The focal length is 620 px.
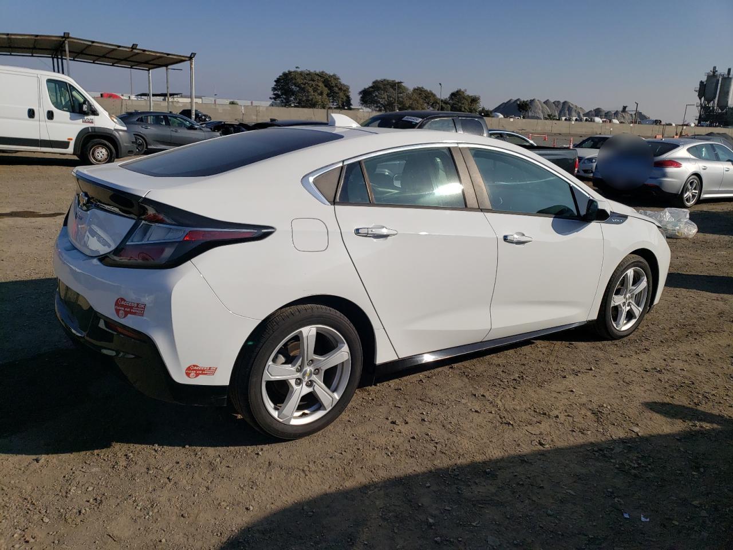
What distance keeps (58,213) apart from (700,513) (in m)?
8.91

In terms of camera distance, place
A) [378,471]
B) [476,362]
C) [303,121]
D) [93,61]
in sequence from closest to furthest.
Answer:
1. [378,471]
2. [476,362]
3. [303,121]
4. [93,61]

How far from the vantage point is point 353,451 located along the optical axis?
3.22 metres

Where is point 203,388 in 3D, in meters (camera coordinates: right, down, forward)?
(-0.76, 0.53, 2.89)

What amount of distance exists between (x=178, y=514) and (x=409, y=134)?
244 cm

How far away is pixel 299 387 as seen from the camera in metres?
3.20

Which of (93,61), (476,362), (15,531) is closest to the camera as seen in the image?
(15,531)

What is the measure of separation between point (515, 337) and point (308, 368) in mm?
1623

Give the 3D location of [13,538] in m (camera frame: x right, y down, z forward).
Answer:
(-1.39, 1.04, 2.45)

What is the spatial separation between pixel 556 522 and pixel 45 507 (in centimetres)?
221

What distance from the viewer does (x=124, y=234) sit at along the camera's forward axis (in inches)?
114

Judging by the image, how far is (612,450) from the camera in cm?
332

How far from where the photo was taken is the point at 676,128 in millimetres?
52062

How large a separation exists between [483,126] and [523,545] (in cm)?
921

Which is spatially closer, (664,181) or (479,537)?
(479,537)

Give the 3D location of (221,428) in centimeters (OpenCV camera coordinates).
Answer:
(-79, 84, 338)

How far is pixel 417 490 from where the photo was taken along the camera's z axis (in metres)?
2.90

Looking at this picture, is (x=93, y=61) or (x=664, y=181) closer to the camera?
(x=664, y=181)

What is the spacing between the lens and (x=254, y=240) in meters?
2.91

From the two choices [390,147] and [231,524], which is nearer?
[231,524]

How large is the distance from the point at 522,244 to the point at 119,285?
2401 millimetres

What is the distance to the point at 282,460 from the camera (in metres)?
3.11

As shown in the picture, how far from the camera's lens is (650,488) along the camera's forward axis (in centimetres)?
298
